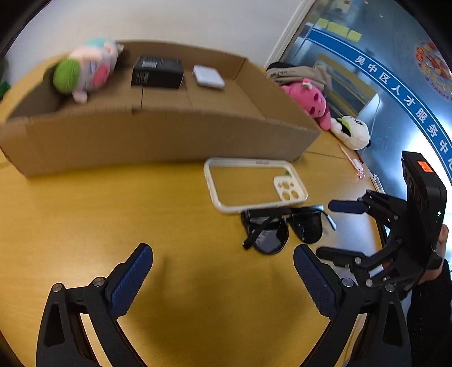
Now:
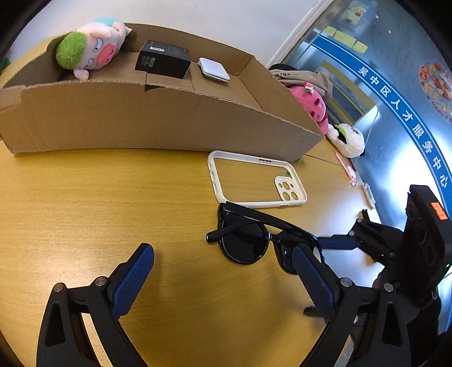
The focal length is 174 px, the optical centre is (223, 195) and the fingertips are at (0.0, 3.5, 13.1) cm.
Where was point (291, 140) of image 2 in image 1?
[288, 140]
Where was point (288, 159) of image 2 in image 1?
[287, 158]
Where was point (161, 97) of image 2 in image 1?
[149, 119]
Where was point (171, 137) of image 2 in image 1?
[167, 151]
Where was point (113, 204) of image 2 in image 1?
[118, 215]
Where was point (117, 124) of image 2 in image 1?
[116, 145]
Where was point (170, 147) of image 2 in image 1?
[168, 159]
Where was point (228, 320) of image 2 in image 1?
[237, 316]
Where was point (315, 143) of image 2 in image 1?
[313, 140]
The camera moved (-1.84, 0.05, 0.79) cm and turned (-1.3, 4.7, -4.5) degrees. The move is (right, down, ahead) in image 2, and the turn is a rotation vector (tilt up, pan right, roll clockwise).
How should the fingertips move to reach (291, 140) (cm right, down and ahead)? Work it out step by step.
Match in image 1: (288, 140)
Lens distortion: too large to triangulate
Estimated depth ~ 22.3 cm
Right of the camera ~ 9.7 cm
Down from the camera ~ -7.7 cm
Offset = (right, down, depth) - fingertips = (9.7, -7.7, 22.3) - (0.0, 3.5, 13.1) = (9.7, -11.2, 9.2) cm
Would closing now pinch that exact spot? no
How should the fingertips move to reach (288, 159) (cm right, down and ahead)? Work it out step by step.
Match in image 1: (287, 158)
Lens distortion: too large to triangulate
Estimated depth ~ 28.3 cm
Right of the camera ~ 11.2 cm
Down from the camera ~ -6.2 cm
Offset = (right, down, depth) - fingertips = (11.2, -6.2, 28.3) - (0.0, 3.5, 13.1) = (11.2, -9.7, 15.2) cm
Would closing now pinch that exact spot? no
